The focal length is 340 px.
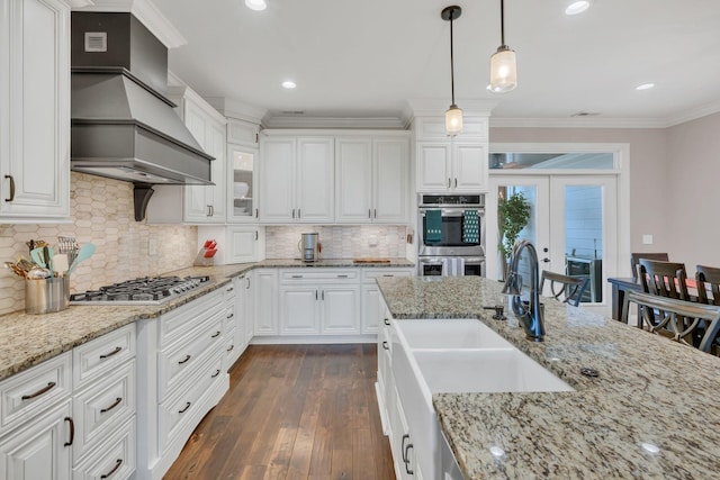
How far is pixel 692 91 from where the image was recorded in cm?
354

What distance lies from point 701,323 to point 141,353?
339cm

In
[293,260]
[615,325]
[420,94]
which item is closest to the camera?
[615,325]

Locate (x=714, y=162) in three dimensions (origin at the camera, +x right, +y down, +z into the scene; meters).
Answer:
(4.08, -0.89, 3.91)

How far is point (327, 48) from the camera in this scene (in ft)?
8.78

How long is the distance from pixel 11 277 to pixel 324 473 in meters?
1.93

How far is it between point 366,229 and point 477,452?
391cm

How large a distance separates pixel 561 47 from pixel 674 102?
2.28 meters

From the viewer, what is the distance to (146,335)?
173 cm

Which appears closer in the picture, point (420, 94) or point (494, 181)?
point (420, 94)

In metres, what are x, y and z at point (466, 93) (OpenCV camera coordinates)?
(1.13, -1.56, 3.63)

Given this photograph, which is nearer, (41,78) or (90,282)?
(41,78)

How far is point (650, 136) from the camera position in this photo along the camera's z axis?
173 inches

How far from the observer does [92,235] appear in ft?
7.50

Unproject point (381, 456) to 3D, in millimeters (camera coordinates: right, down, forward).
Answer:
(128, 1271, 1991)

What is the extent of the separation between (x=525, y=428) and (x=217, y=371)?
2.50m

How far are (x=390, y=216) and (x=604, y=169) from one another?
2.91 m

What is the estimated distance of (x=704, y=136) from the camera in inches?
157

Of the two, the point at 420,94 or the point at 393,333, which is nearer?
the point at 393,333

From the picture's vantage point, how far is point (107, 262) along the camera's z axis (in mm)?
2414

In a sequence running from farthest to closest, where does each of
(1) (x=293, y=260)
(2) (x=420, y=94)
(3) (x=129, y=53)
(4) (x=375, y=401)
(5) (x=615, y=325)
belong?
(1) (x=293, y=260) → (2) (x=420, y=94) → (4) (x=375, y=401) → (3) (x=129, y=53) → (5) (x=615, y=325)

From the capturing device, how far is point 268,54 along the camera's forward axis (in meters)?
2.76

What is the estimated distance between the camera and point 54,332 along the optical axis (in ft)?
4.58
